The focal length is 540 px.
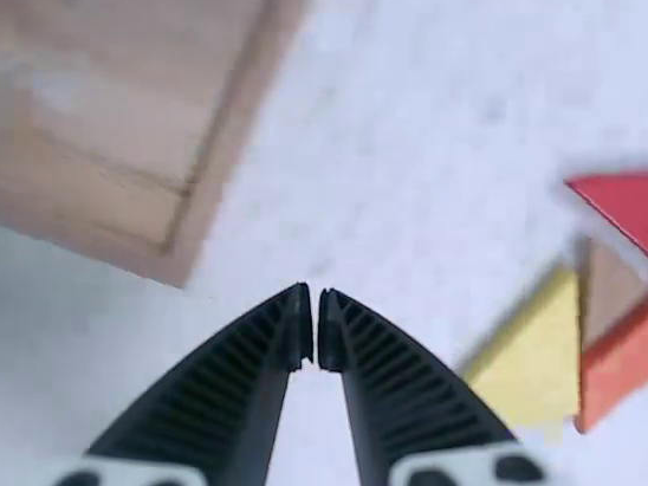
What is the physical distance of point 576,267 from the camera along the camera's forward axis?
0.22 m

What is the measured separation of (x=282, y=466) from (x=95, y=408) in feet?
0.29

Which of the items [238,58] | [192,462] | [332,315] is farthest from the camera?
[238,58]

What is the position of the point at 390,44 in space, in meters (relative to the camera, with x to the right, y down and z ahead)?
(0.024, -0.070, 0.188)

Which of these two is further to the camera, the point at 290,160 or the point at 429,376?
the point at 290,160

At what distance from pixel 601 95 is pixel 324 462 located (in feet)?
0.63

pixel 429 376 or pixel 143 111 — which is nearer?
pixel 429 376

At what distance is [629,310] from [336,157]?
0.441ft

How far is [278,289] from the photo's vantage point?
8.78 inches

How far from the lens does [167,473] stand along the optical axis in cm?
7.7

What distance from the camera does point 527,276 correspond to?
21.7 cm

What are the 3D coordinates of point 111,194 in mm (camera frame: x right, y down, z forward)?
(-82, -19, 210)

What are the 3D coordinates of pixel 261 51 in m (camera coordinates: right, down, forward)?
(-0.022, -0.068, 0.191)

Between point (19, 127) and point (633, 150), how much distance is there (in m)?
0.23

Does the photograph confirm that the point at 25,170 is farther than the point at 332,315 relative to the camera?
Yes

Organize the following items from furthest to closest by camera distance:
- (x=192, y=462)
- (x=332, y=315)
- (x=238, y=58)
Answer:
(x=238, y=58), (x=332, y=315), (x=192, y=462)

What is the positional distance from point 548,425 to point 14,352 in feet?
0.77

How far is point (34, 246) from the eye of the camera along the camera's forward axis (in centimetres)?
21.6

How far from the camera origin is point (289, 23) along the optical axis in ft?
0.61

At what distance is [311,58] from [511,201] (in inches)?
3.65

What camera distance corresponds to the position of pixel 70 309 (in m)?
0.23

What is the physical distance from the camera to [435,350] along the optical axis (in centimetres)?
23.0

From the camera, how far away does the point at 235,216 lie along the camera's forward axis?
21.4cm
